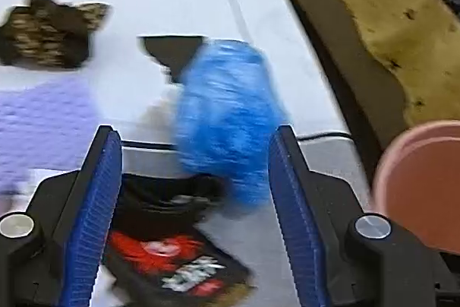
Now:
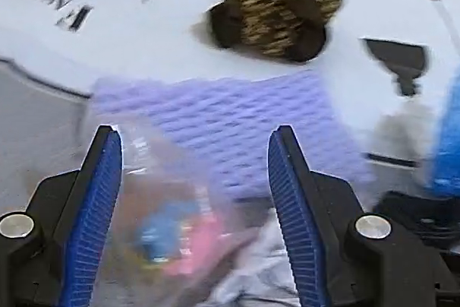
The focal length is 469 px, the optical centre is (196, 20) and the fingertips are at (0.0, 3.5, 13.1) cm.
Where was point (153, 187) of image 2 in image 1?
out of view
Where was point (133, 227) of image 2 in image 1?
out of view
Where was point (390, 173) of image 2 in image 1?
[148, 158]
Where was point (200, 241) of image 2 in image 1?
out of view
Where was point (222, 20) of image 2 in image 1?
out of view
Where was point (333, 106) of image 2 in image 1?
[95, 103]
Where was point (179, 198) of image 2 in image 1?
out of view
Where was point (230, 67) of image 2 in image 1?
[8, 80]
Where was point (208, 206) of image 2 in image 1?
out of view
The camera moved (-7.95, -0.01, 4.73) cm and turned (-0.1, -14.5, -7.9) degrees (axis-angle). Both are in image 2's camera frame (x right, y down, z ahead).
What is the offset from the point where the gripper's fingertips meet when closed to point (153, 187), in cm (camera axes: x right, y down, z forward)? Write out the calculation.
Match in image 1: out of view, so can't triangulate
Depth ≈ 19.1 cm
Right of the camera ≈ -1.9 cm
Down from the camera ≈ 7.1 cm
From the fingertips = (right, down, depth) − fingertips = (-1.9, 7.1, 19.1) − (0.0, 3.5, 13.1) = (-1.9, 3.6, 6.0) cm
Would closing now pinch that exact spot? no
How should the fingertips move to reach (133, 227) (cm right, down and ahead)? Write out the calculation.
Match in image 1: out of view, so can't triangulate
Depth ≈ 17.6 cm
Right of the camera ≈ -2.6 cm
Down from the camera ≈ 8.4 cm
From the fingertips = (right, down, depth) − fingertips = (-2.6, 8.4, 17.6) − (0.0, 3.5, 13.1) = (-2.6, 4.9, 4.5) cm
Would closing now pinch that exact spot? no
